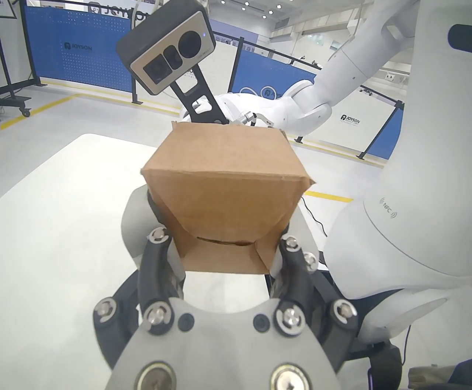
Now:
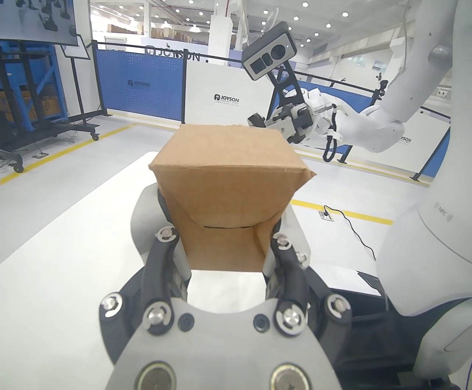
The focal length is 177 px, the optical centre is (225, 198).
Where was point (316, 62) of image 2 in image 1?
[277, 37]
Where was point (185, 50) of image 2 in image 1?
[132, 9]
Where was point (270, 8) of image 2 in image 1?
out of view
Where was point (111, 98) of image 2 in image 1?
[45, 65]
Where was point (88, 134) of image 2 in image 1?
[17, 110]
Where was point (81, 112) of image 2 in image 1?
[7, 83]
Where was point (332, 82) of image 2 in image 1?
[292, 59]
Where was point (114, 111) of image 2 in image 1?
[49, 80]
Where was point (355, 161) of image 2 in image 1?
[310, 141]
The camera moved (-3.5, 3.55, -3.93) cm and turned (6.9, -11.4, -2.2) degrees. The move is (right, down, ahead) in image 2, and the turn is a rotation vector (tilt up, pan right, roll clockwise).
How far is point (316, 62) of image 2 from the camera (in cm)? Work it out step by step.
Match in image 1: (277, 37)
Lens distortion: too large to triangulate
Estimated depth ≈ 434.9 cm
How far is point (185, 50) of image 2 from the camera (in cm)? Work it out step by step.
Match in image 1: (132, 9)
Lens distortion: too large to triangulate
Estimated depth ≈ 250.4 cm
